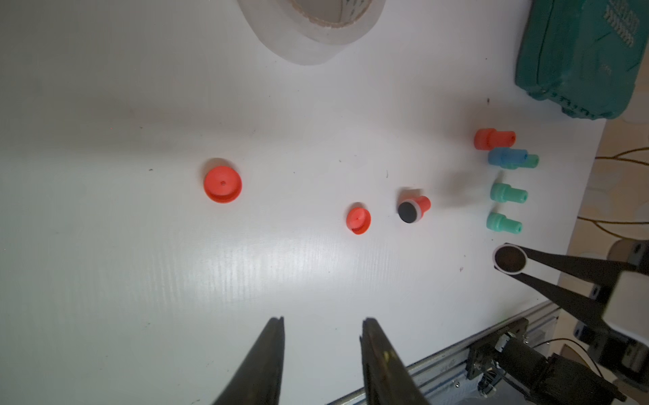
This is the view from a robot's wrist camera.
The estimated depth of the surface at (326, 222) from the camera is 22.3 cm.
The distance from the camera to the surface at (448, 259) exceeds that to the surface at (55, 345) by 17.7 cm.
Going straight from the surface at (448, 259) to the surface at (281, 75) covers 31.2 cm.
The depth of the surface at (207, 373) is 20.2 cm.
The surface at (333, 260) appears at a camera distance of 23.7 cm.
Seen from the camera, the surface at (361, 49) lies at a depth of 20.2 cm.
